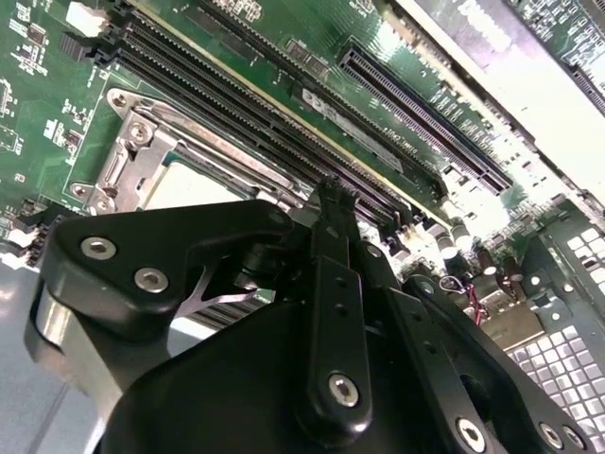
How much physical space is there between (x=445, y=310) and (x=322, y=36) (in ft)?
0.325

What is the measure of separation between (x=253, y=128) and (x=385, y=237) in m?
0.077

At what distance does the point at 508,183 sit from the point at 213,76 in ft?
0.409

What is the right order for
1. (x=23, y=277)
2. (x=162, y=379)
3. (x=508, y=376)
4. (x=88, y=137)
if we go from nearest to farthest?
1. (x=162, y=379)
2. (x=508, y=376)
3. (x=88, y=137)
4. (x=23, y=277)

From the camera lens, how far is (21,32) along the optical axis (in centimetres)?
13.2

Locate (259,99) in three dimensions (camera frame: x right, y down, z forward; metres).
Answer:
(-0.016, -0.048, 0.145)

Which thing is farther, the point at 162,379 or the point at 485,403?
the point at 485,403

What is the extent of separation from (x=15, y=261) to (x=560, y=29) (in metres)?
0.253

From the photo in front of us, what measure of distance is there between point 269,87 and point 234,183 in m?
0.061

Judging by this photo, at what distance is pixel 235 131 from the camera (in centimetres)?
15.1

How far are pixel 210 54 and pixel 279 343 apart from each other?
0.080 m

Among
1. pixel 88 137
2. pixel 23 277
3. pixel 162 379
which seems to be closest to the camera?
pixel 162 379

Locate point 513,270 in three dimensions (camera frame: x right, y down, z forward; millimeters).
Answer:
(108, 24, 189)

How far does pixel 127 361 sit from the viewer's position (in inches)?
2.64

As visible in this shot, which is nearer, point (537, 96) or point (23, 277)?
point (537, 96)

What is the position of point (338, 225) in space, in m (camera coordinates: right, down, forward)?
(0.013, 0.001, 0.131)

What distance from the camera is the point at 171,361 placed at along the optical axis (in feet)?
0.215

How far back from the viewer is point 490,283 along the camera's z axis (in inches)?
7.57

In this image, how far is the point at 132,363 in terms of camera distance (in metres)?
0.067

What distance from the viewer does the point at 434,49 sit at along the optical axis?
6.6 cm

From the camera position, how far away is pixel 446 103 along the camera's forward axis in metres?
0.143

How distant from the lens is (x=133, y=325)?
69mm
